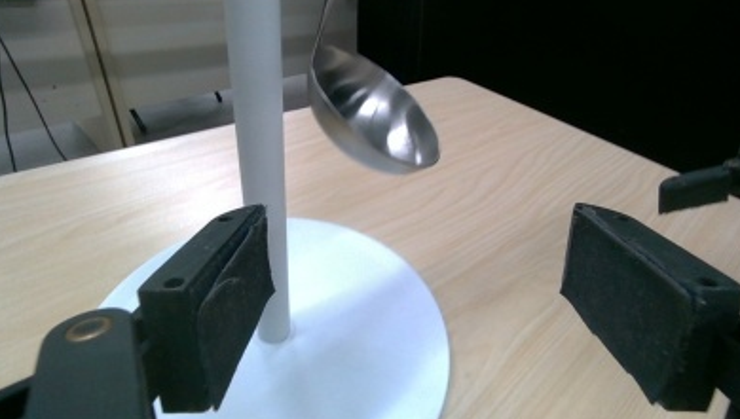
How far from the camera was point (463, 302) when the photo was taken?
29.1cm

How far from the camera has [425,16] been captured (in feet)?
4.527

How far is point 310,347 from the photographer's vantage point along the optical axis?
0.784ft

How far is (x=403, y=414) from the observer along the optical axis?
21.4 centimetres

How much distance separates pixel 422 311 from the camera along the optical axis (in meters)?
0.266

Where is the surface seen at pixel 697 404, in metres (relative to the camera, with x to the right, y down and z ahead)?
(0.055, 0.033, 0.068)

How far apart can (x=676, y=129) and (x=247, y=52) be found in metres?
1.118

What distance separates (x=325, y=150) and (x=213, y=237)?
1.193 feet

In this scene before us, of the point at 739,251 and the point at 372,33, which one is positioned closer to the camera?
the point at 739,251

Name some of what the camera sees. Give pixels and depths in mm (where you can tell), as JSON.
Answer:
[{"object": "bowl", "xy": [374, 112]}, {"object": "white pole", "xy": [257, 146], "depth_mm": 165}]

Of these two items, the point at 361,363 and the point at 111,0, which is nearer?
the point at 361,363

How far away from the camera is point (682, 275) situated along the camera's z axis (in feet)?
0.218

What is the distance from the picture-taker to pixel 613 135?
1059 millimetres

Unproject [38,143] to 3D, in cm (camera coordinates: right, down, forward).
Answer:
(-116.9, -23.5, 146.1)

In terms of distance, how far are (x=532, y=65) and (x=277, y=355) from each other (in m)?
1.165

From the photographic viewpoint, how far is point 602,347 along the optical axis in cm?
27.1

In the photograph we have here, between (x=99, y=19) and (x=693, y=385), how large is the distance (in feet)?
4.707
